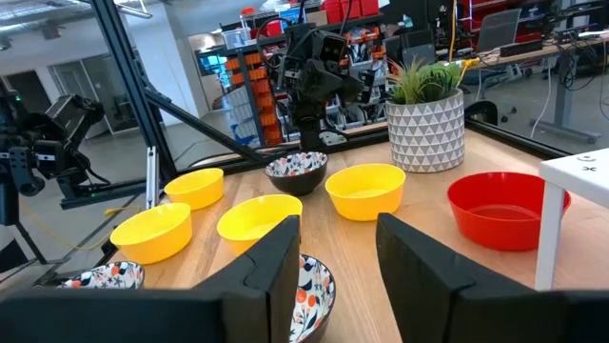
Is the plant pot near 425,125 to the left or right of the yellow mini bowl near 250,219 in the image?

right

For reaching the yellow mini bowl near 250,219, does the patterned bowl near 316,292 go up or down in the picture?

up

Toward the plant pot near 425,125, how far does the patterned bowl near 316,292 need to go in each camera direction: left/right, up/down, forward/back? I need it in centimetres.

18.7 right, 19.1 up and 21.7 forward

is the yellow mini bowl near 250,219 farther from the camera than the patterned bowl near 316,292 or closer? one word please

farther

